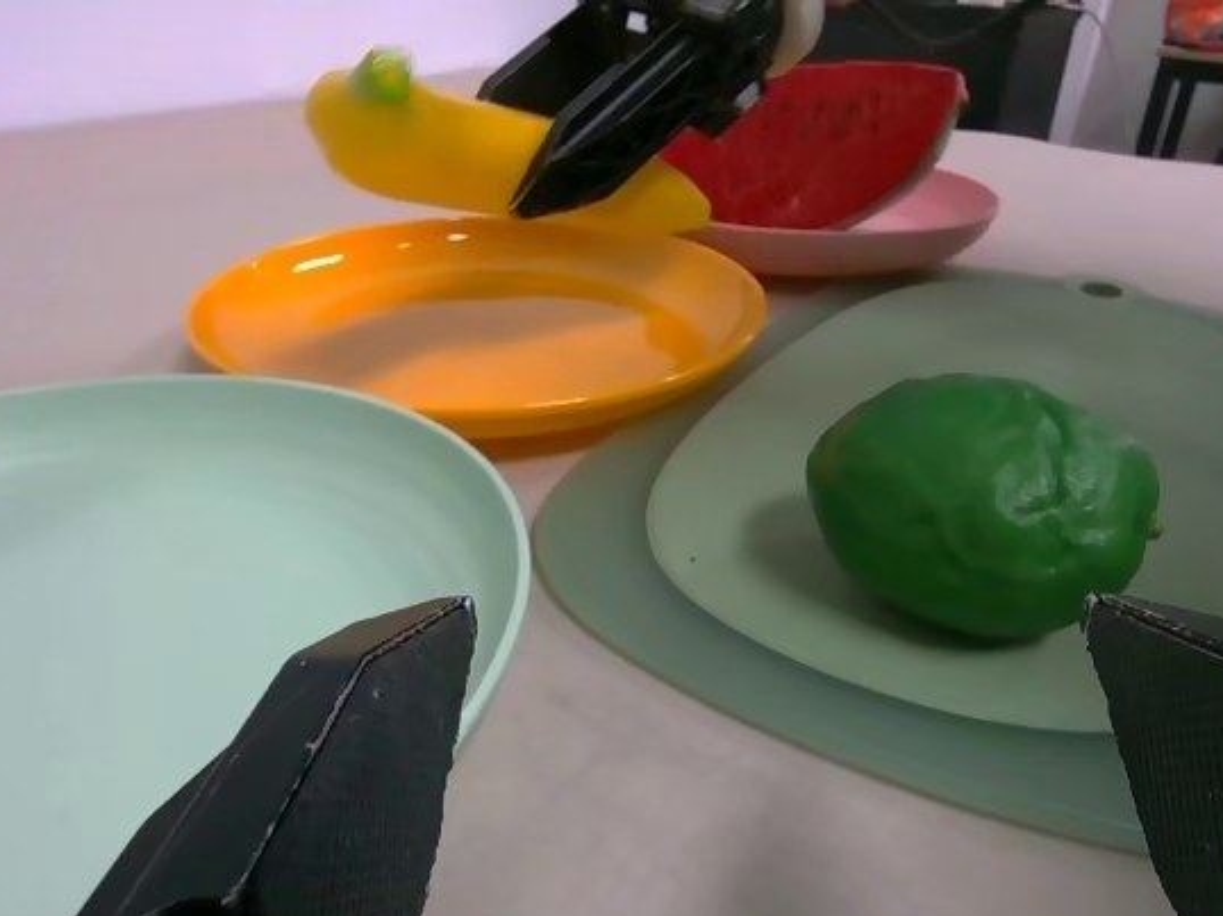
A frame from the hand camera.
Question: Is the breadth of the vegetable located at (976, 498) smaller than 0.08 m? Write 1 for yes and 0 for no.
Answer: 1

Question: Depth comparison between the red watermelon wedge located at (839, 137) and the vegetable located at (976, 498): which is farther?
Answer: the red watermelon wedge

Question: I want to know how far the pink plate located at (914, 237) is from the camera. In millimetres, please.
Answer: roughly 373 mm

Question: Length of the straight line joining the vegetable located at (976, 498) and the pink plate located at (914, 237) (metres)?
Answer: roughly 0.244 m

